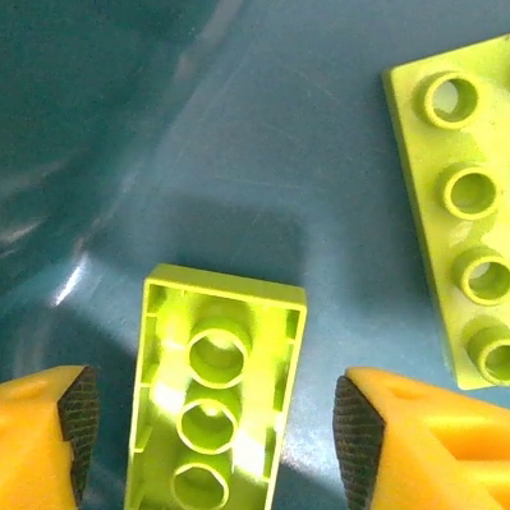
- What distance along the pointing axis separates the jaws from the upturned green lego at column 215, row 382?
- Roughly 0.5 centimeters.
